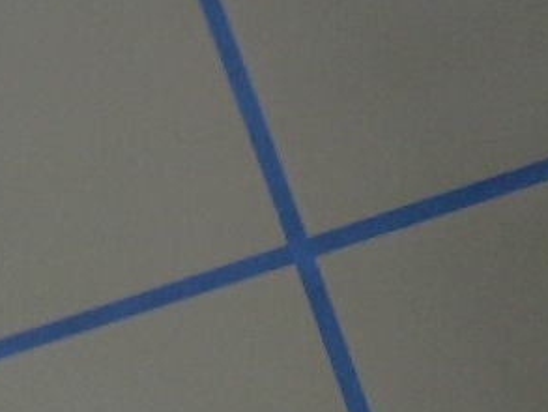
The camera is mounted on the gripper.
the spot at (174, 83) depth value:
412 mm
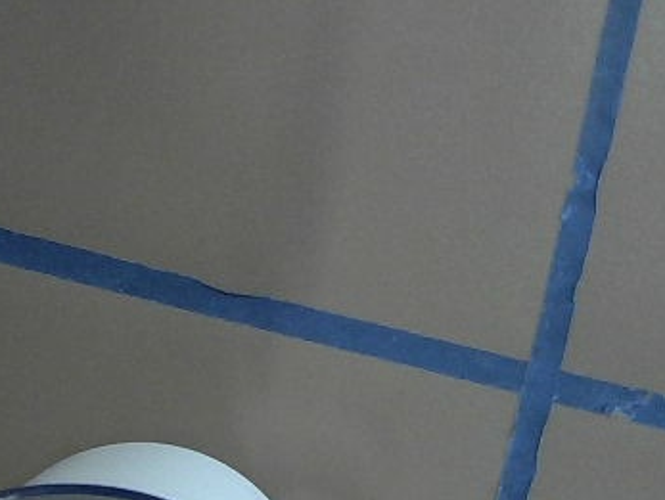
the spot at (0, 106) depth value:
254 mm
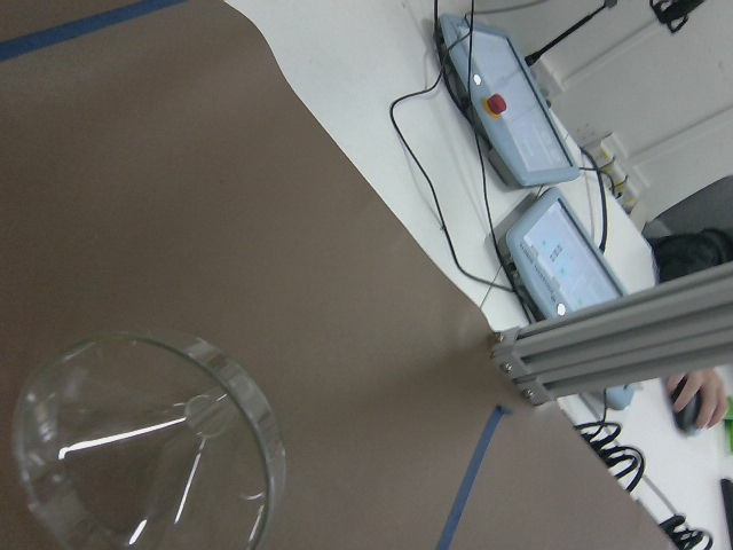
the spot at (238, 270) depth value:
340 mm
